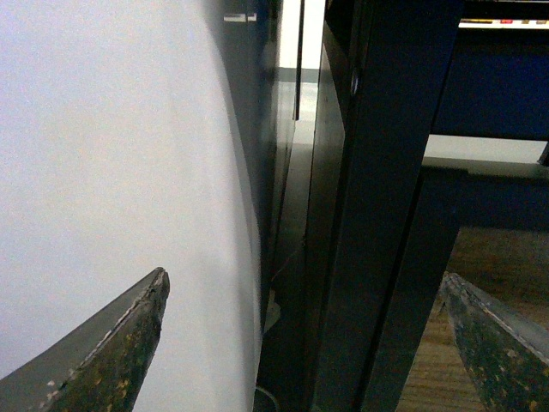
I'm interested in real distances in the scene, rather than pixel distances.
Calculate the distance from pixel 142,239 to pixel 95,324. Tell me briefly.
Straight line: 4.4 inches.
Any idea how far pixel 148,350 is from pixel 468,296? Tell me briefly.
Around 3.3 inches, point to point.
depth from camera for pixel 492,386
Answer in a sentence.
The depth is 3.2 inches.
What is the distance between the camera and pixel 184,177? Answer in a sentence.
It's roughly 7.0 inches from the lens.
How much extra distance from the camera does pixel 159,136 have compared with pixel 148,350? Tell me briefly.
Close to 3.0 inches.
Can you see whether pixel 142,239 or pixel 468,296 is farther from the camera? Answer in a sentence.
I'd go with pixel 142,239.
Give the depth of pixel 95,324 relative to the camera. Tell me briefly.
Roughly 2.9 inches from the viewpoint.
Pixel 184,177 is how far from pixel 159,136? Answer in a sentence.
It's about 1.0 inches.
